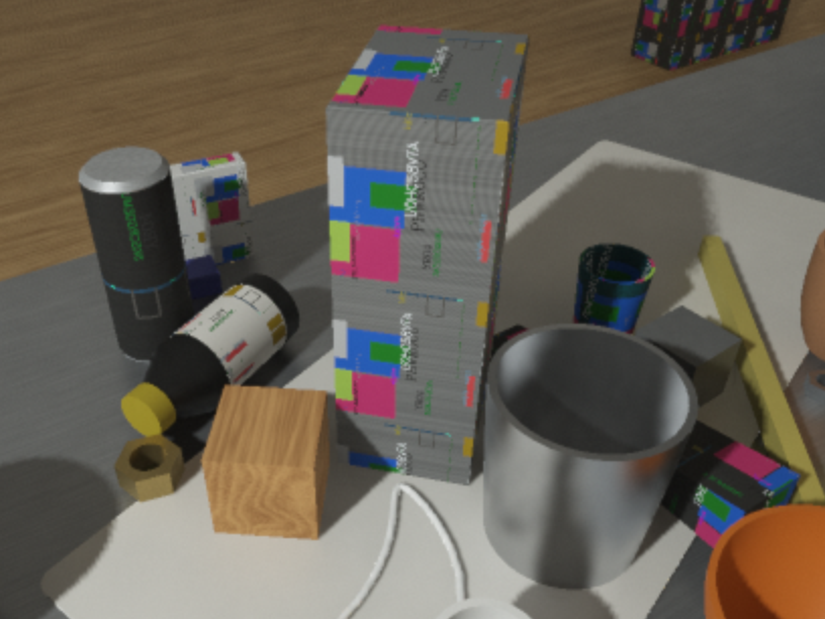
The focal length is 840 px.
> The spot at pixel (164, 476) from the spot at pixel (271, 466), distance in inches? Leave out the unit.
3.1
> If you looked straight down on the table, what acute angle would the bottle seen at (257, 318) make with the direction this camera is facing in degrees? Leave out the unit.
27
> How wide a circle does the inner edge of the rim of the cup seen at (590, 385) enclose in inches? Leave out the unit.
3.3
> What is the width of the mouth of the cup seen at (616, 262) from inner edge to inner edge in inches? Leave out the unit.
1.7
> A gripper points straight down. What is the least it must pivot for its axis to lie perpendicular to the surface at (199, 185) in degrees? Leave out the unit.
90
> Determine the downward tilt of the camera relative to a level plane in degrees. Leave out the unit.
37
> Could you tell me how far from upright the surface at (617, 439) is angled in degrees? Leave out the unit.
4
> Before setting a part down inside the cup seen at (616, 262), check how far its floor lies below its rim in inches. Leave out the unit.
2.2
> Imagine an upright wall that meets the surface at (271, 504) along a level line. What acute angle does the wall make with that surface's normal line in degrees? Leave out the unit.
90
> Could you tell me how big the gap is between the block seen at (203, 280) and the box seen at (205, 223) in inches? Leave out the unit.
0.3
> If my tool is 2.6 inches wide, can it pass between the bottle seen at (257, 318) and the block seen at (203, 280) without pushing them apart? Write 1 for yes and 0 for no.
0
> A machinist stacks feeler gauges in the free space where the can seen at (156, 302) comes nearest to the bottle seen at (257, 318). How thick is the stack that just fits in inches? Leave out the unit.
0.4
